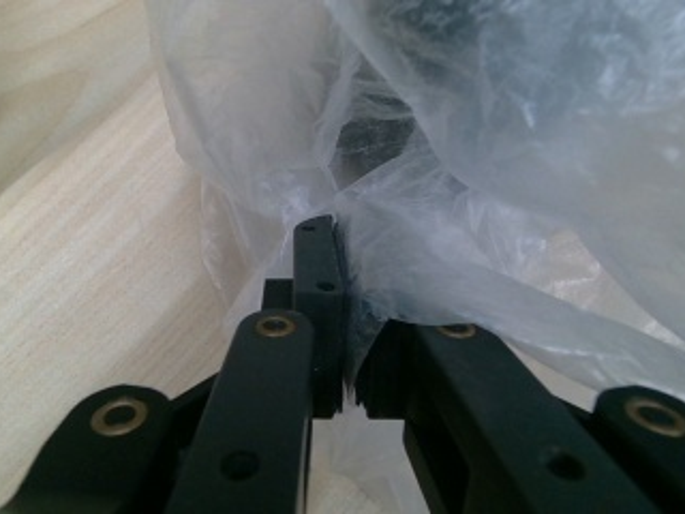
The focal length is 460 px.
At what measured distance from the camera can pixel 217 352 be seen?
0.128 m

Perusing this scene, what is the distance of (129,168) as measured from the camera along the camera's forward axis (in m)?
0.135

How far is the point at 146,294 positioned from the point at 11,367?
3.8 cm

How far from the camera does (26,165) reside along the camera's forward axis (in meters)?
0.128

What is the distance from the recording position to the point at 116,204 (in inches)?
5.17

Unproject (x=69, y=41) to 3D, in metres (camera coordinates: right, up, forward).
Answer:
(-0.088, 0.069, 0.141)

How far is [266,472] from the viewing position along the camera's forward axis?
0.161ft

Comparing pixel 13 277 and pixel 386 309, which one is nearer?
pixel 386 309

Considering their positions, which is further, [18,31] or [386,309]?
[18,31]

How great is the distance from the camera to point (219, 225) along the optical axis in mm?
129

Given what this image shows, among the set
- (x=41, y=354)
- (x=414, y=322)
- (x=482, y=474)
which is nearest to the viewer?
(x=482, y=474)

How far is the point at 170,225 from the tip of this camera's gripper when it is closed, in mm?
58

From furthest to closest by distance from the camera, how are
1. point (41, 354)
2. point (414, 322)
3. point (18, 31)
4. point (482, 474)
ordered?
point (18, 31) > point (41, 354) > point (414, 322) > point (482, 474)

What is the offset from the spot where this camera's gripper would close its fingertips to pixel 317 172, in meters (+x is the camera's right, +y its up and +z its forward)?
(-0.008, 0.030, 0.015)

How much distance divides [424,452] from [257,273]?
6.6 centimetres

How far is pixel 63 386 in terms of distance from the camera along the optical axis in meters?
0.116

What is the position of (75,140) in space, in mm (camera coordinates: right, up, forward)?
(-81, 35, 133)

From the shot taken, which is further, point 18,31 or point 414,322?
point 18,31

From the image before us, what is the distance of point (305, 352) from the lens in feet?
0.228

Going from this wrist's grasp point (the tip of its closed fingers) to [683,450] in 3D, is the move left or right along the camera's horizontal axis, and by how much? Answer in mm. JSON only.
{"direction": "right", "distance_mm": 39}

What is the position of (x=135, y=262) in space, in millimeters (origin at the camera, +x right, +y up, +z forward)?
(-59, -2, 129)

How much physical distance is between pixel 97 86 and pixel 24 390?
9.3 centimetres

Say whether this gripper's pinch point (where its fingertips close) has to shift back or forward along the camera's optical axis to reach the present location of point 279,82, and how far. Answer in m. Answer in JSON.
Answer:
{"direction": "forward", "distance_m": 0.026}

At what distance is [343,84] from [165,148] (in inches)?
2.27

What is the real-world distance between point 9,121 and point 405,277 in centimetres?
12.7

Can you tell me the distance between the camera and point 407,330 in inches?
3.19
